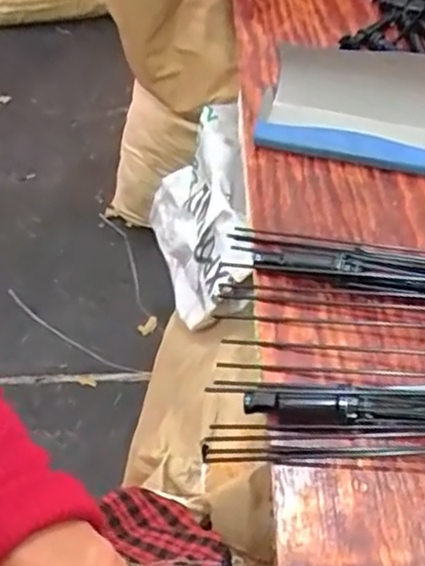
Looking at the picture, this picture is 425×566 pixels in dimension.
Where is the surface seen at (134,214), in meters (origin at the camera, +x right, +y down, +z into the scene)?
(-0.196, -0.172, 1.675)

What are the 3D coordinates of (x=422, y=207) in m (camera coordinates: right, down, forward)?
(0.171, -0.061, 0.530)

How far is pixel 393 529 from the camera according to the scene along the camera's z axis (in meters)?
0.363

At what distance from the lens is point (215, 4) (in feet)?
3.968

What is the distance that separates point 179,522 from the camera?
59.1 cm

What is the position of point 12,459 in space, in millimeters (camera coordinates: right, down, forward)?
(-108, 96, 359)

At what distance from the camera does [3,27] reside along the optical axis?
250.0 centimetres

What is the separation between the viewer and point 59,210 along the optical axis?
1790 millimetres

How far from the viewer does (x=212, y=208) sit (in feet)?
3.166

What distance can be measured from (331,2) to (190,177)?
422 mm

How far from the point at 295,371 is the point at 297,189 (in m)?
0.181

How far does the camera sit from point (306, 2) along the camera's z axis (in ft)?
2.499

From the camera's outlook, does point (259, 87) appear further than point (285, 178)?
Yes

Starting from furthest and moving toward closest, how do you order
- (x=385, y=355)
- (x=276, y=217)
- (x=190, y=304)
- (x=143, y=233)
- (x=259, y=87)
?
(x=143, y=233) > (x=190, y=304) > (x=259, y=87) > (x=276, y=217) > (x=385, y=355)

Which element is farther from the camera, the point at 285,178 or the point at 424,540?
the point at 285,178

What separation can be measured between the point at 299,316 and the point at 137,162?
1.161 metres

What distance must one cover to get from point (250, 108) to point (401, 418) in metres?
0.355

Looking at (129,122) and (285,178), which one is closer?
(285,178)

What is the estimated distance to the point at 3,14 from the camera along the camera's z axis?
2.473 metres

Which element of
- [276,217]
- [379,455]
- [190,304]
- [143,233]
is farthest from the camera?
[143,233]

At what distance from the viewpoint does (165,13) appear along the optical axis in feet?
3.886

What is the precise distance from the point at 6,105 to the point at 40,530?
2006 mm

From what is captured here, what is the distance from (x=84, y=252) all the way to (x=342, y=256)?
1.277 m
